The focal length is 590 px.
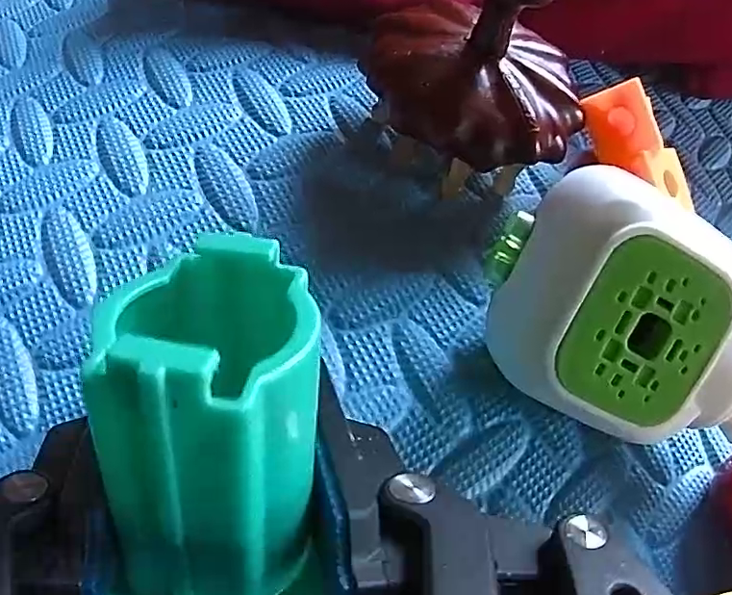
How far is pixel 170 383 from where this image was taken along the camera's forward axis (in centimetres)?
6.7

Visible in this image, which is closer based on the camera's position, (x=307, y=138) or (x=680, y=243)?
(x=680, y=243)

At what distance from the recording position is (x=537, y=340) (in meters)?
0.116

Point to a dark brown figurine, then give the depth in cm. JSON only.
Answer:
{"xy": [478, 78], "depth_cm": 14.2}

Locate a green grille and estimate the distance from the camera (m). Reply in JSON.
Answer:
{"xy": [632, 318], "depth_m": 0.111}

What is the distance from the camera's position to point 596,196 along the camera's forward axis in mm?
111

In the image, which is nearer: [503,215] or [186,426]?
[186,426]

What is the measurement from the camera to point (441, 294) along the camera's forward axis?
0.501 feet

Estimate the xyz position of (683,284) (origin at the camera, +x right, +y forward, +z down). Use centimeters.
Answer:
(6.6, 10.9, 0.0)

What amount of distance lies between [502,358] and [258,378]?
0.229 ft

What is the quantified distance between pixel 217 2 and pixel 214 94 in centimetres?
5.1

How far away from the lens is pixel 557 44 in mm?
199

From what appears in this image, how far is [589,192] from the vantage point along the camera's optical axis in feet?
0.369

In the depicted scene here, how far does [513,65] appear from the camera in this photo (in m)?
0.146

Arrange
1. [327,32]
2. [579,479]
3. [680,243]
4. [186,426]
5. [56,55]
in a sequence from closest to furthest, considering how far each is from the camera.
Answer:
[186,426] < [680,243] < [579,479] < [56,55] < [327,32]

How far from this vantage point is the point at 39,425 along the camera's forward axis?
4.57 inches

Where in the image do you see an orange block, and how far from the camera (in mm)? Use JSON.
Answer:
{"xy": [627, 124], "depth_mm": 147}

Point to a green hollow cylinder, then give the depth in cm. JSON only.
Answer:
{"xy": [205, 414], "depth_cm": 6.9}

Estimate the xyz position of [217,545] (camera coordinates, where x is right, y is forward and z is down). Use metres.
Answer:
(-0.020, 0.079, 0.037)

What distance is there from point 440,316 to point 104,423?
9.6 centimetres

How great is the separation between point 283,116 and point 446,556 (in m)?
0.137
